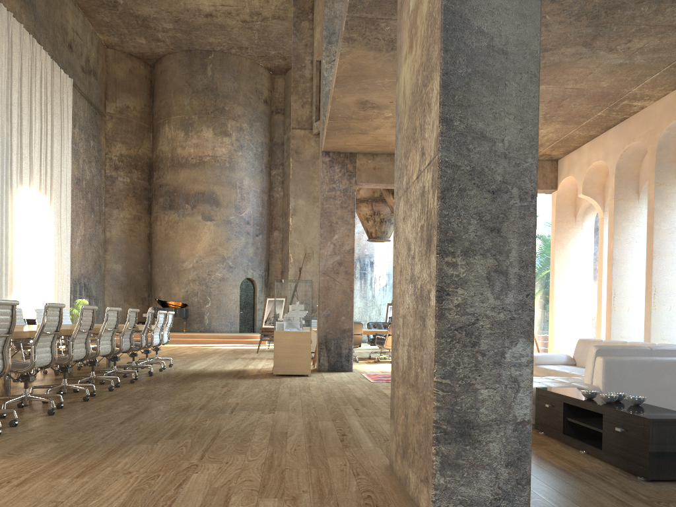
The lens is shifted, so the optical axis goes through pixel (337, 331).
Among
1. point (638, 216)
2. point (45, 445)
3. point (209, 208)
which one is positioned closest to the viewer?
point (45, 445)

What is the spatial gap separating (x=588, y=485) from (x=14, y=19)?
704 inches

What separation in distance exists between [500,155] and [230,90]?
76.0 ft

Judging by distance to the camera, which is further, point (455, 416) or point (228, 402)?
point (228, 402)

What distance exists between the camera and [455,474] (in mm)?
2543

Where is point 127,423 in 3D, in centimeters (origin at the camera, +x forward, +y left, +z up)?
(492, 178, -78)

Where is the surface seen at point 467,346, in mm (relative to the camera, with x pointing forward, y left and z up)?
(2537, -567, -65)

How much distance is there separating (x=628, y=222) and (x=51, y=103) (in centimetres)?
1657

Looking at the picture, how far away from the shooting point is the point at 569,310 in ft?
34.7

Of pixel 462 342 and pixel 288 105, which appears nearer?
pixel 462 342

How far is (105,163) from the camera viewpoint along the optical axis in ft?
75.5

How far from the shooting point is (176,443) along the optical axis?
4.17 meters

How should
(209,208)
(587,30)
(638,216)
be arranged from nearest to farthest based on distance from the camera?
1. (587,30)
2. (638,216)
3. (209,208)

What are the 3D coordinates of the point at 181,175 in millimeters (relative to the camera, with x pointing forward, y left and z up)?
(23228, 6251, 6273)

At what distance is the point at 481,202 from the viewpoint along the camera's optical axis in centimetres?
253

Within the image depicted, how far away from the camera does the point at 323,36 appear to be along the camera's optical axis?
10093 mm

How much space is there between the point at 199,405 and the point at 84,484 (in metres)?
2.93

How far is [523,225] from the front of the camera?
100 inches

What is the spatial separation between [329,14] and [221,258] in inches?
561

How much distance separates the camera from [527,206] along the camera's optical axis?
254 cm

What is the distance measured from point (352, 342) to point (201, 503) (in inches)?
295

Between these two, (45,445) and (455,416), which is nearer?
(455,416)

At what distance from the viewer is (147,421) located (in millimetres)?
5031
